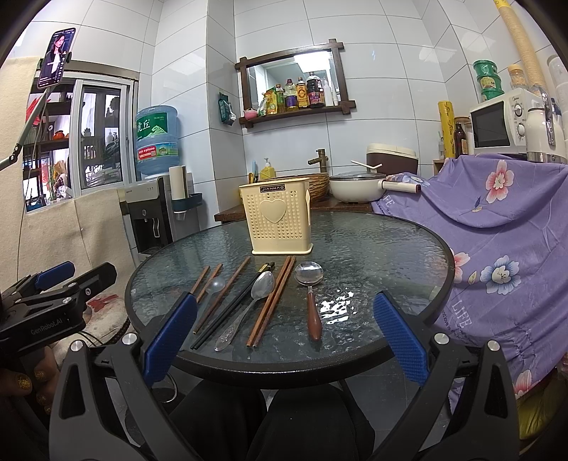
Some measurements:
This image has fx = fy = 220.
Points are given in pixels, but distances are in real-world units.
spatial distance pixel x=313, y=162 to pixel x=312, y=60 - 0.768 metres
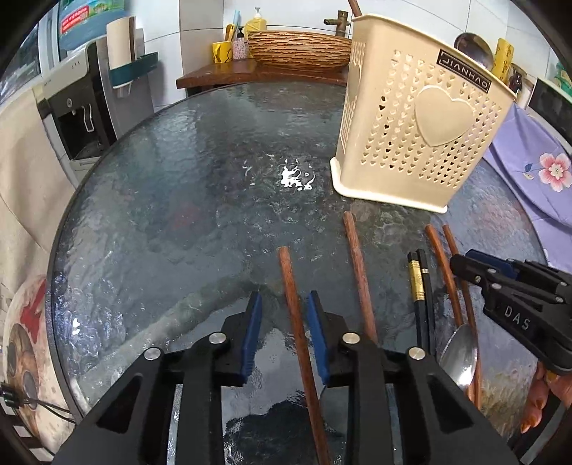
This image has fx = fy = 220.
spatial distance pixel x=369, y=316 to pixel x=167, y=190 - 0.204 metres
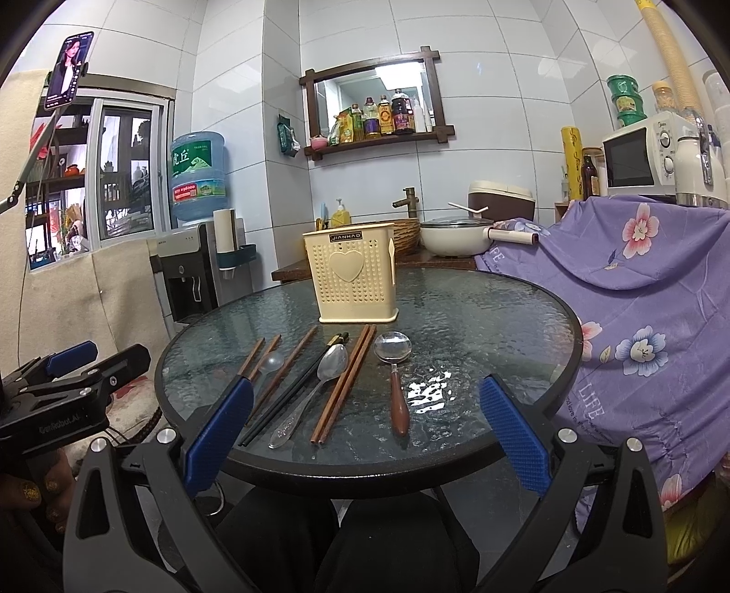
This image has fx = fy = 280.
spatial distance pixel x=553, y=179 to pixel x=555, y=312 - 1.117 metres
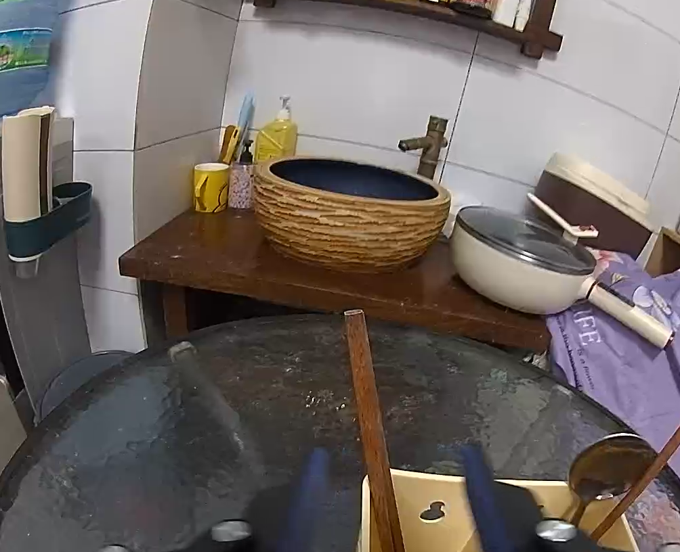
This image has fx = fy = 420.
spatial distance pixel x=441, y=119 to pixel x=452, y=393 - 0.662 metres
